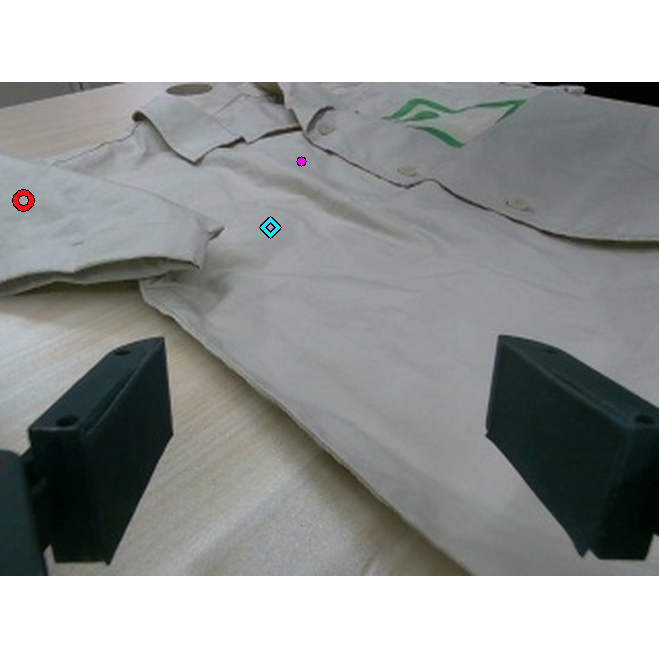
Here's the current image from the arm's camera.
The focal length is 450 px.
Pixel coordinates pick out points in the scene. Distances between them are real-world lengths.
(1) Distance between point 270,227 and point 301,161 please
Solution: 0.08 m
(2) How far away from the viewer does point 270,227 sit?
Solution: 0.25 m
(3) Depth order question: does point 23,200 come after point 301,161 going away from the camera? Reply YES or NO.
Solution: NO
